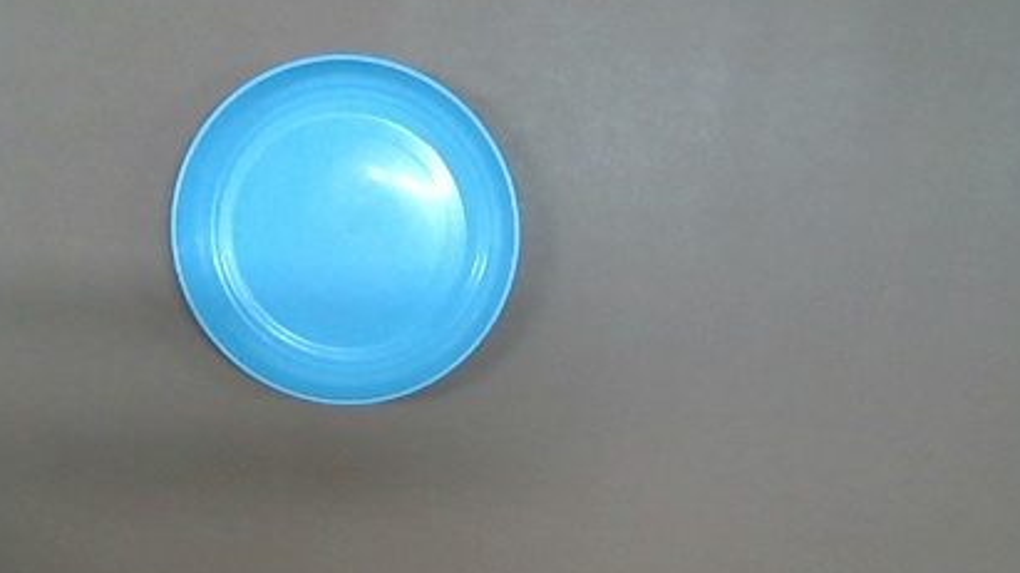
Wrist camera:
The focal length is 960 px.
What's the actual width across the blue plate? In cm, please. approximately 19.7 centimetres
